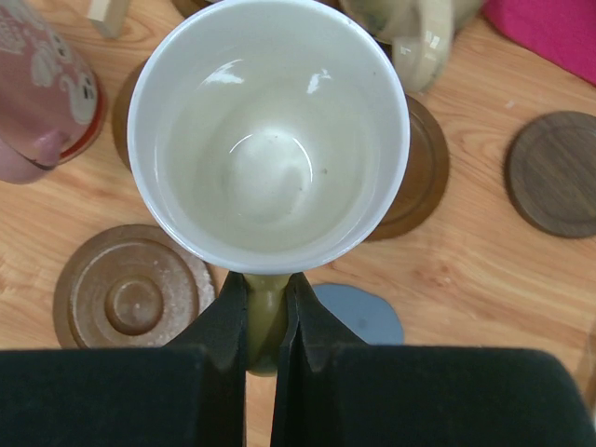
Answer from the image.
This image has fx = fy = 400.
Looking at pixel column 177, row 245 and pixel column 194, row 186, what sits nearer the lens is pixel column 194, row 186.
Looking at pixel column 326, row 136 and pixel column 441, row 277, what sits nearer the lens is pixel column 326, row 136.
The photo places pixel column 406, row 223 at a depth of 27.6 cm.
